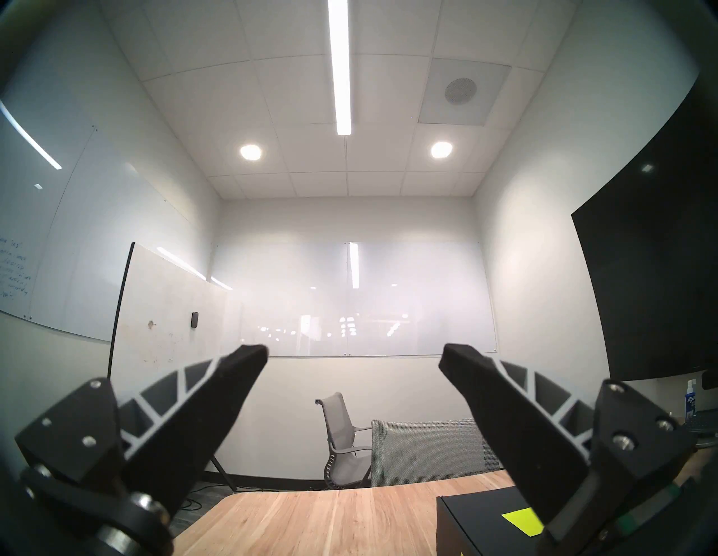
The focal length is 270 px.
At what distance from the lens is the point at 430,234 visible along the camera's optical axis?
3018 mm

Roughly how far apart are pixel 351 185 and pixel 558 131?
1.98 metres

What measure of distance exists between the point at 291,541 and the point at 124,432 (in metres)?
0.66

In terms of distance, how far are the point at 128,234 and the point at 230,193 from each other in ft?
4.98

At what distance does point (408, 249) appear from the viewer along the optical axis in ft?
9.70

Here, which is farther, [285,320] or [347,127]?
[285,320]

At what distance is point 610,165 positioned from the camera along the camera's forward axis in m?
1.22

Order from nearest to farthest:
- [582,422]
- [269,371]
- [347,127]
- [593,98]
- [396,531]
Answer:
[582,422] < [396,531] < [593,98] < [347,127] < [269,371]

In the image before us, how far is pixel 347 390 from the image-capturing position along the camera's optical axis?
8.105 ft

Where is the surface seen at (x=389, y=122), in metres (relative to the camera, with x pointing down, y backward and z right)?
(-1.277, -2.188, 0.273)

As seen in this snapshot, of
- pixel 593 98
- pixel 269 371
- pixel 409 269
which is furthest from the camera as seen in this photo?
pixel 409 269

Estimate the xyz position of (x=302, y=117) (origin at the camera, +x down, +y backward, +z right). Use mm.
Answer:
(-1290, -2130, -450)

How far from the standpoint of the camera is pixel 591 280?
1.30 m

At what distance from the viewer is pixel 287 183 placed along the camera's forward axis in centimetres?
294.0

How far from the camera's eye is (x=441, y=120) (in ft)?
7.10

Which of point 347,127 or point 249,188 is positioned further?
point 249,188

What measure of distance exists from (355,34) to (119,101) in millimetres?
1646

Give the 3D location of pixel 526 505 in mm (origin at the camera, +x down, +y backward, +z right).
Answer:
(321, -304, 235)

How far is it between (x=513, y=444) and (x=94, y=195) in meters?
2.18

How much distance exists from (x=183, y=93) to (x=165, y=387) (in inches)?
101.31

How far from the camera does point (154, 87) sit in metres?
1.69

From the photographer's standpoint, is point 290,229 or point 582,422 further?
point 290,229

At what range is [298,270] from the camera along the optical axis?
2.88m
